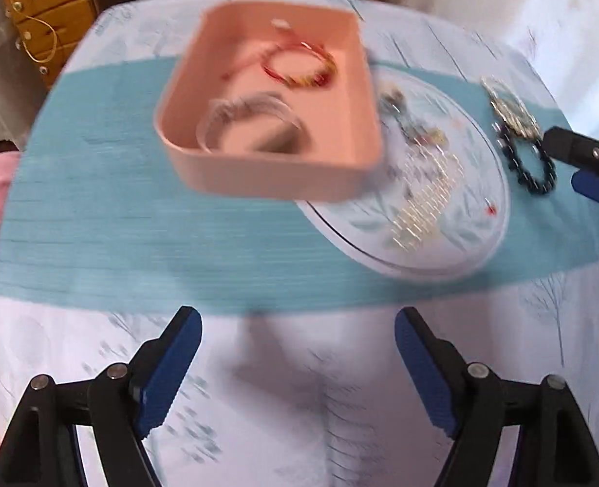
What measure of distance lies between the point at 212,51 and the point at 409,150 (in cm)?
18.1

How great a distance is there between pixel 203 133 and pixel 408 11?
1.188 ft

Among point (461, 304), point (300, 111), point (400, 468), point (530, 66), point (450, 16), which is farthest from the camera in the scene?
point (450, 16)

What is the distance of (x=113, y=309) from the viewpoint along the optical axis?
14.8 cm

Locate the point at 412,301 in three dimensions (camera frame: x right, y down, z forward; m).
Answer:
(0.069, 0.036, 0.173)

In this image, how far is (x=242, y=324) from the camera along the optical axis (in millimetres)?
157

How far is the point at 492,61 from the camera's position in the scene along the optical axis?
11.80 inches

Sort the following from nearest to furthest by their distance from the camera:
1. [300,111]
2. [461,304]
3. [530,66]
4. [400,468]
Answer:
[400,468]
[461,304]
[300,111]
[530,66]

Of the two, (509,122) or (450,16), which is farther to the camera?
(450,16)

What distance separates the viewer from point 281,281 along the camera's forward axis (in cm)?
16.8

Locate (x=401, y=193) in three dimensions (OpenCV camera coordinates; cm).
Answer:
(7.0, -3.4, 19.8)

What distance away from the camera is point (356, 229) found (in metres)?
0.18

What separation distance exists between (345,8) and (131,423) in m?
0.42

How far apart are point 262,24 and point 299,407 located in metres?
0.30

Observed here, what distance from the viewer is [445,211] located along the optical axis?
0.20 metres

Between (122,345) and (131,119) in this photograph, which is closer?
(122,345)

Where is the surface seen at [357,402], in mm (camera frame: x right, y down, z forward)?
(32, 90, 149)

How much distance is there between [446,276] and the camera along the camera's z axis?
0.595 feet

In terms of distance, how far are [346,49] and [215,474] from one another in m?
0.33

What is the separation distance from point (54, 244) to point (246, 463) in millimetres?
183

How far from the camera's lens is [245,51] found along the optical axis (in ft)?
0.75

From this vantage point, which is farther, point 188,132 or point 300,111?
point 300,111

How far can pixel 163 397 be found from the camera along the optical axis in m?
0.07
